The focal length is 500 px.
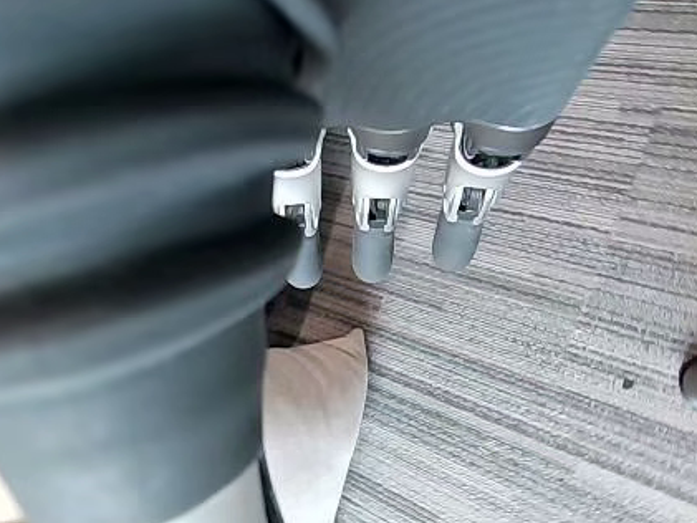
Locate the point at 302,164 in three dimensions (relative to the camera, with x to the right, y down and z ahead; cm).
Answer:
(-1.1, -2.4, 12.6)

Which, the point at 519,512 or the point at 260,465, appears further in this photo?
the point at 519,512

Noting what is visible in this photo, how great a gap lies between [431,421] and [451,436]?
1.20 inches

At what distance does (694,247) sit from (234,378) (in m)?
0.573

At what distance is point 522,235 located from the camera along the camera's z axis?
0.595m

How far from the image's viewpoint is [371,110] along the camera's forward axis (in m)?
0.090

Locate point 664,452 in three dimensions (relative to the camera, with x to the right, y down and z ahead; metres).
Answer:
(0.328, 0.198, 0.509)

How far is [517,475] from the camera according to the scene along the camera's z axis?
573mm

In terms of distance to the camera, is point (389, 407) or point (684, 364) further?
point (389, 407)

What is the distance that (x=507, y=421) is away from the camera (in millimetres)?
584

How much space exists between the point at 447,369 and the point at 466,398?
0.041 meters

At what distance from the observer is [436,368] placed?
2.067ft

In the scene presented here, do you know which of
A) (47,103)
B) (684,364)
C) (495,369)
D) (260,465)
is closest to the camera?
(47,103)

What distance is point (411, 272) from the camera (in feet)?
2.156

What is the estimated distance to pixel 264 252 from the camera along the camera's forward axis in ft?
0.214

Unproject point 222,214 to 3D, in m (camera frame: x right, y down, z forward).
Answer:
(-0.015, -0.006, 0.061)

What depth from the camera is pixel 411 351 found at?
64.8 cm

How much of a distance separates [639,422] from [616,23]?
1.819 ft

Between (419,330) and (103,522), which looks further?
(419,330)

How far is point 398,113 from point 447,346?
56.2cm

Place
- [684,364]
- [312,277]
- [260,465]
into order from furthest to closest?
[684,364] → [312,277] → [260,465]

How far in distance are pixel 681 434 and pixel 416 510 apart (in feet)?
1.038

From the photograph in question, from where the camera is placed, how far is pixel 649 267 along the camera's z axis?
530mm
